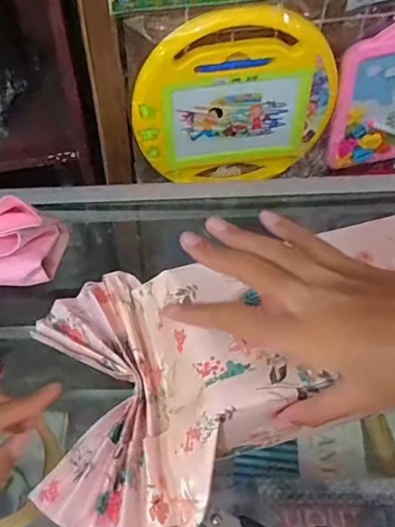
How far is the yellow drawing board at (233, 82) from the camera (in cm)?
71.5
